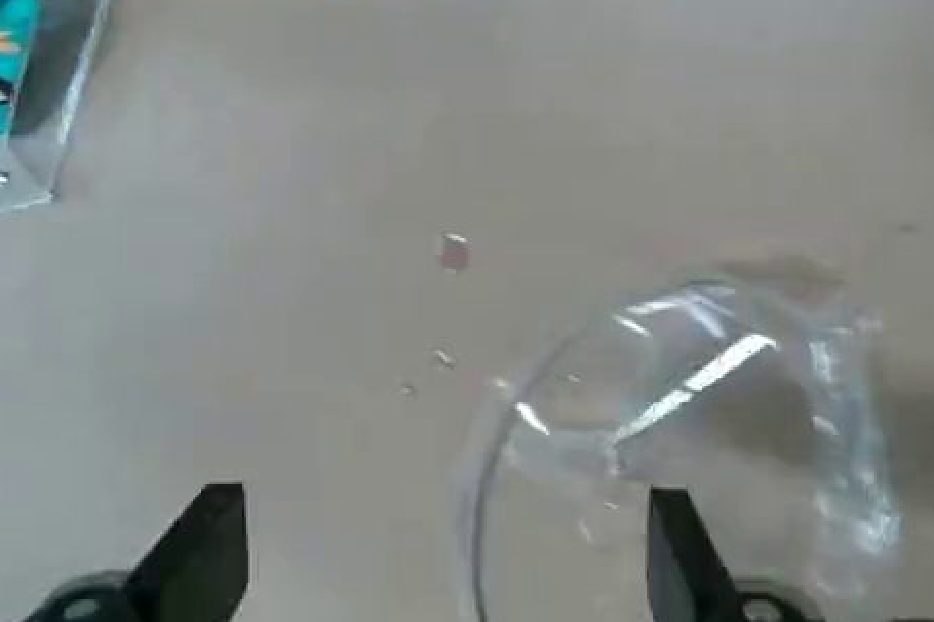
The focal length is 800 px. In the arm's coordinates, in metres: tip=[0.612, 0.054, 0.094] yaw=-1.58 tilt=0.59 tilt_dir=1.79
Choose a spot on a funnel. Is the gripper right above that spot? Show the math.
Funnel: pixel (682, 434)
Where the gripper would land: (652, 351)
Offset right in the picture ≈ 0.010 m
Offset up in the picture ≈ -0.024 m
Picture right, in the arm's axes = (cos(yaw), sin(yaw)) = (cos(-1.58), sin(-1.58)) = (-0.009, -1.000)
Picture up, in the arm's axes = (-sin(yaw), cos(yaw)) = (1.000, -0.009)
Move = offset right × picture right + offset up × picture up = 0.010 × (-0.009, -1.000) + (-0.024) × (1.000, -0.009) = (-0.024, -0.010) m
New position = tip + move = (0.612, 0.054) + (-0.024, -0.010) = (0.588, 0.044) m
Distance to move = √((-0.024)² + (-0.010)²) = 0.026 m
Lined up (within 0.02 m)? 0.026 ≥ 0.02, so no
